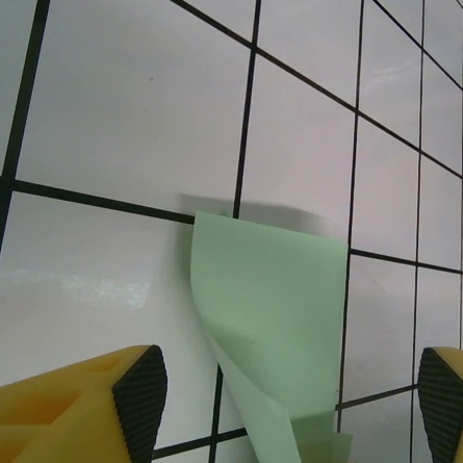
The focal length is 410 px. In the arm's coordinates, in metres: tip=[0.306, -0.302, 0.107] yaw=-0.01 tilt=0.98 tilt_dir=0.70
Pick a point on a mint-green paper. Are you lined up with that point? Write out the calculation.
Mint-green paper: pixel (265, 283)
Where the gripper would land if lowered vertically: (103, 322)
Offset right in the image ≈ 0.076 m
Offset up in the image ≈ 0.012 m
Image right, in the arm's axes = (cos(yaw), sin(yaw)) = (cos(-0.01), sin(-0.01)) = (1.000, -0.010)
Image up, in the arm's axes = (-sin(yaw), cos(yaw)) = (0.010, 1.000)
Move = offset right × image right + offset up × image up = 0.076 × (1.000, -0.010) + 0.012 × (0.010, 1.000) = (0.076, 0.011) m
New position = tip + move = (0.306, -0.302) + (0.076, 0.011) = (0.382, -0.291) m
Distance to move = √(0.076² + 0.011²) = 0.077 m
Lined up (within 0.02 m)? 0.077 ≥ 0.02, so no
